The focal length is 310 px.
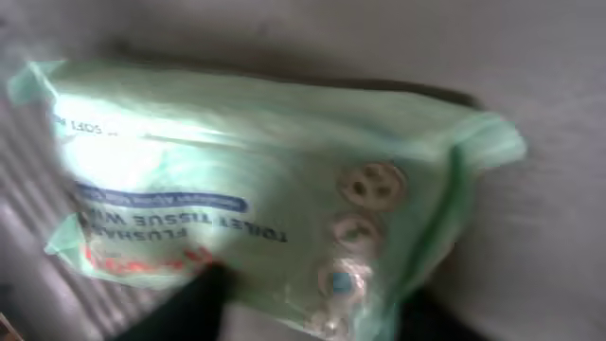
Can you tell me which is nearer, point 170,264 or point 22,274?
point 170,264

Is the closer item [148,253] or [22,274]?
[148,253]

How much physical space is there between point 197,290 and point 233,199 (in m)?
0.024

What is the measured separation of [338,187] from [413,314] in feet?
0.108

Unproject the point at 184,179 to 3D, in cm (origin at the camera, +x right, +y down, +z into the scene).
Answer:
(-3.2, 0.2, 8.2)

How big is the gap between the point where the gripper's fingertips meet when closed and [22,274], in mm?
132

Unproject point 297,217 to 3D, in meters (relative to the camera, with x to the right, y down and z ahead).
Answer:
(-0.002, 0.012, 0.081)

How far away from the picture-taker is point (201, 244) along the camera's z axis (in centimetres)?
8.6

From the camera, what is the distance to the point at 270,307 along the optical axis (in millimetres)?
85

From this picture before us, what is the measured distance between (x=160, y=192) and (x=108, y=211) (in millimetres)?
17

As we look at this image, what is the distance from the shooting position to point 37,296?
0.454 ft

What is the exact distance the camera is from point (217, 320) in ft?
0.243

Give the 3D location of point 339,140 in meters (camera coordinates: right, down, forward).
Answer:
(0.009, -0.008, 0.076)

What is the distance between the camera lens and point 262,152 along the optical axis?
79mm

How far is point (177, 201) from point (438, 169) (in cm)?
6.9

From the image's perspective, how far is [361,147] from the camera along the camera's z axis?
0.249ft

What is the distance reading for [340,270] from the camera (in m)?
0.080

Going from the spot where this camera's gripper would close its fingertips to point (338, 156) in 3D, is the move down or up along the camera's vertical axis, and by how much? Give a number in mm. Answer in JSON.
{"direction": "up", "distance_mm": 37}

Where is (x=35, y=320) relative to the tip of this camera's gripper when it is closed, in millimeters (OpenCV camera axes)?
(-121, 34, 44)

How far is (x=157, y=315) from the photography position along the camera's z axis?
6.1cm

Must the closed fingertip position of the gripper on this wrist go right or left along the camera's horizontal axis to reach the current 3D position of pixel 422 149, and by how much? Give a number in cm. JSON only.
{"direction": "right", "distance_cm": 3.0}

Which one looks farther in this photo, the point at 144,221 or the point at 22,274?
the point at 22,274

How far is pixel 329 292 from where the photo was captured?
0.081m

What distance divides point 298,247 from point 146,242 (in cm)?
4.4
